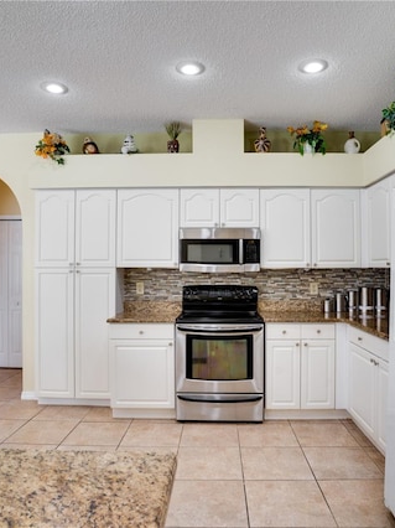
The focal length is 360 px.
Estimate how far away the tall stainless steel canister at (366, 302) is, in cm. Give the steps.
Edge pixels: (367, 286), (366, 315)
True span: about 27.2 cm
Apparent span = sqrt((367 - 366)^2 + (315 - 286)^2) = 29 px
Distance = focal length * true span / apparent span = 360 * 27.2 / 29 = 337.7 cm
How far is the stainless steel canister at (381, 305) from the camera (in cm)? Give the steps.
Edge pixels: (382, 287), (381, 318)
True span: about 29.1 cm
Apparent span = sqrt((382 - 381)^2 + (318 - 287)^2) = 31 px
Distance = focal length * true span / apparent span = 360 * 29.1 / 31 = 337.9 cm
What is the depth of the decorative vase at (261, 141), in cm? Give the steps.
Edge pixels: (262, 126), (262, 152)
True span: about 24.3 cm
Apparent span = 152 - 126 = 26 px
Distance = focal length * true span / apparent span = 360 * 24.3 / 26 = 336.5 cm
